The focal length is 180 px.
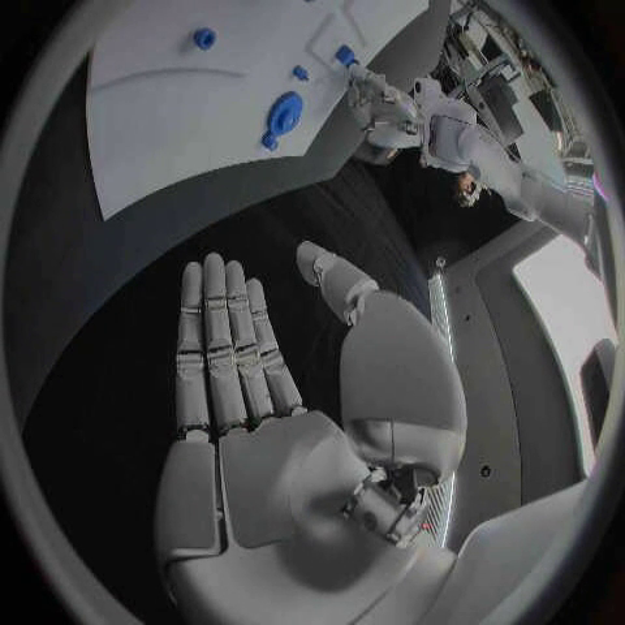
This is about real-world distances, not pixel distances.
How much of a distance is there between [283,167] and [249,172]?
113 mm

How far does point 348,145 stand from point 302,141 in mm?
347

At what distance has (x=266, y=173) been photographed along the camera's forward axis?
12.57 inches

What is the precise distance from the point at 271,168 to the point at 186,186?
0.648 feet

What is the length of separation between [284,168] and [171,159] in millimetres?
291

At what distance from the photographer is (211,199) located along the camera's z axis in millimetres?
241

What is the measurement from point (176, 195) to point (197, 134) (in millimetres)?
74

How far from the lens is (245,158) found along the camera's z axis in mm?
223

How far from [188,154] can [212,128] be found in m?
0.04

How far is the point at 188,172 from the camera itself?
157 mm

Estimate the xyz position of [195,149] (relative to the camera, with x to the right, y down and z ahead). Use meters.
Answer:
(-0.123, -0.144, 0.140)

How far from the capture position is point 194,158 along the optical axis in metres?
0.15

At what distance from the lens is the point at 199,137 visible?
0.431 feet

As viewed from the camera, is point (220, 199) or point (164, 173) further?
point (220, 199)

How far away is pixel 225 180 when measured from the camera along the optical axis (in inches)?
9.21

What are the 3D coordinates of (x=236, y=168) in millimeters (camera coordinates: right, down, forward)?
(-113, -182, 232)

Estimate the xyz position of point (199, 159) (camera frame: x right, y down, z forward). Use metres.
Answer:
(-0.128, -0.145, 0.156)

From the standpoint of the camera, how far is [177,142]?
4.49 inches

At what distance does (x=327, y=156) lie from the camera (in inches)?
19.54
